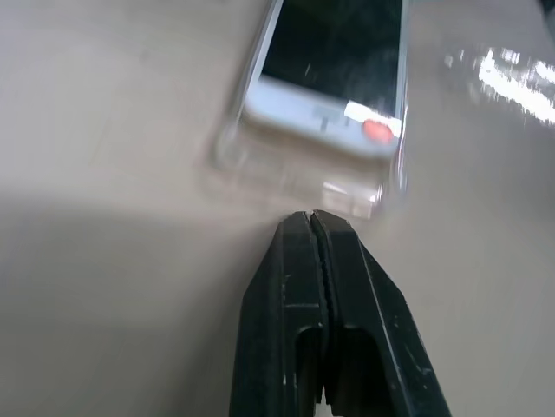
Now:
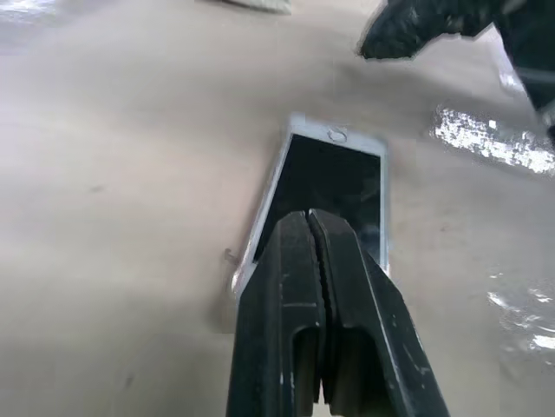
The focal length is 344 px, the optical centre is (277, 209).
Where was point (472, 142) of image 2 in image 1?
out of view
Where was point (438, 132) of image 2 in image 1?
out of view
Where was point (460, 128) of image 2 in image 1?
out of view
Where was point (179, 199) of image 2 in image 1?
out of view
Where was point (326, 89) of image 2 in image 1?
out of view
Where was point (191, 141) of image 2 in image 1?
out of view
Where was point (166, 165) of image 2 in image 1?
out of view
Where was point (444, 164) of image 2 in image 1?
out of view
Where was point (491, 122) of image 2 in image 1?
out of view
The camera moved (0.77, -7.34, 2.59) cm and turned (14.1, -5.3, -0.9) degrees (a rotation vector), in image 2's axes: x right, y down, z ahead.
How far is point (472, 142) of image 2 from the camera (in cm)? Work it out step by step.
Same point in image 1: out of view, so can't triangulate
Depth by eye ~ 22.1 cm
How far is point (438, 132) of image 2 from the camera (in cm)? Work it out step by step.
Same point in image 1: out of view, so can't triangulate
Depth by eye ~ 22.3 cm
